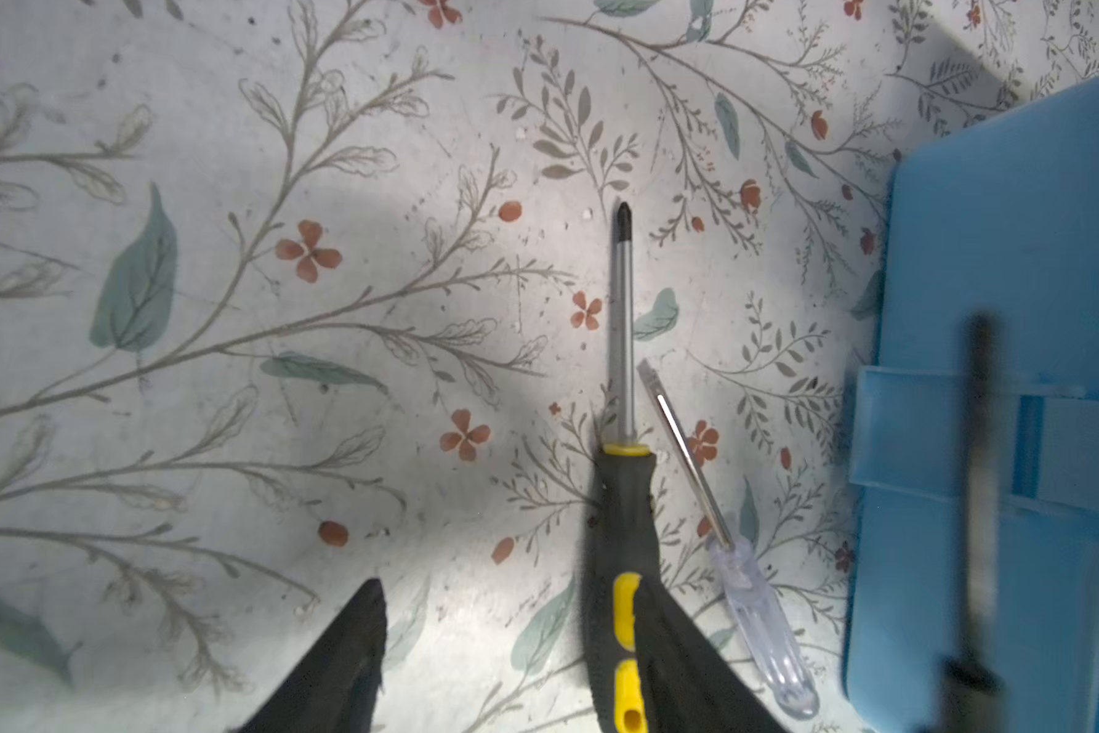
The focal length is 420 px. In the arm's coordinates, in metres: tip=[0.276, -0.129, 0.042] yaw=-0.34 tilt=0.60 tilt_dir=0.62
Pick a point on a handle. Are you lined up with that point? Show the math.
Handle: at (752, 599)
Going straight down, the gripper lands at: (464, 549)
Error right in the image ≈ 0.113 m
Error up in the image ≈ -0.032 m
Image right, in the arm's axes = (cos(yaw), sin(yaw)) = (cos(-0.34), sin(-0.34)) = (0.943, -0.333)
Image up, in the arm's axes = (-sin(yaw), cos(yaw)) = (0.333, 0.943)
Move = error right * image right + error up * image up = 0.113 * (0.943, -0.333) + (-0.032) * (0.333, 0.943) = (0.096, -0.068) m
Target = tip + move = (0.276, -0.129) + (0.096, -0.068) = (0.372, -0.197) m
Distance to move = sqrt(0.096^2 + (-0.068)^2) = 0.118 m
Lined up (within 0.02 m)? 0.118 >= 0.02, so no
